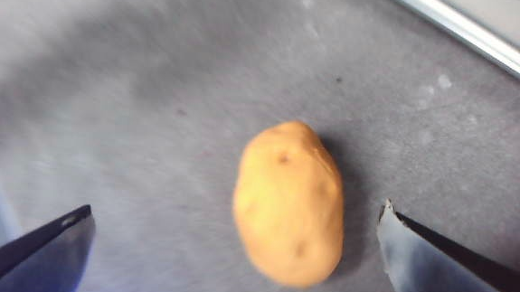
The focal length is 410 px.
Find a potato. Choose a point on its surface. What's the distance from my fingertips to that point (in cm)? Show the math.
Where the fingertips would meet: pixel (237, 216), depth ≈ 13.4 cm
Potato: pixel (289, 202), depth ≈ 21.2 cm
Forward = object depth − fingertip depth = 21.2 − 13.4 = 7.8 cm
Right of the fingertips ≈ 2.7 cm
Down from the fingertips ≈ 0.8 cm
Distance = √(forward² + right² + down²) = √(7.8² + 2.7² + 0.8²) = 8.3 cm
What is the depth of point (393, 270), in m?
0.111
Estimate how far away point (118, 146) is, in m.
0.321
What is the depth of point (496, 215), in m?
0.237
